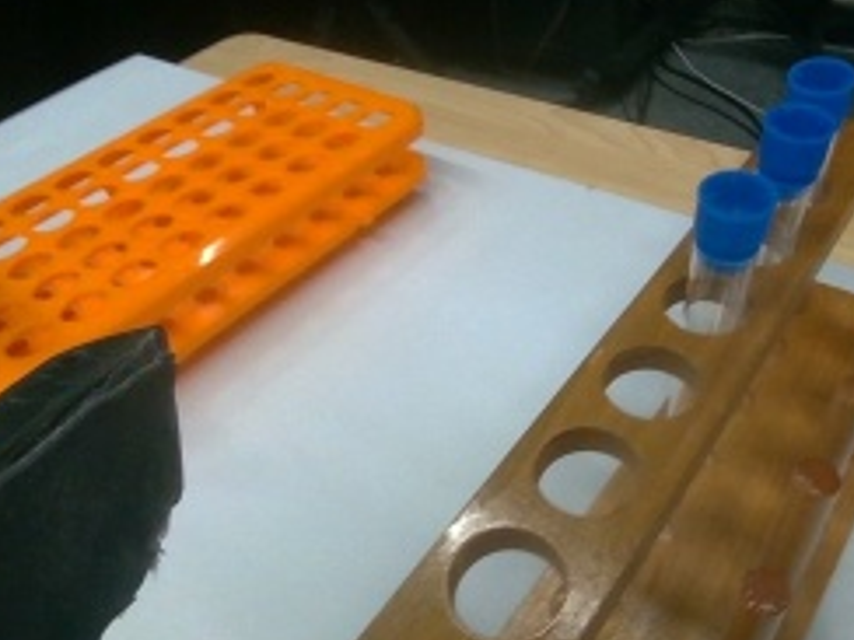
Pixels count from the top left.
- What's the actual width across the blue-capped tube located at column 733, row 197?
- approx. 12 millimetres
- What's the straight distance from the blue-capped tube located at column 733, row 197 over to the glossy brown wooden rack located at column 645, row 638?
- approx. 119 millimetres
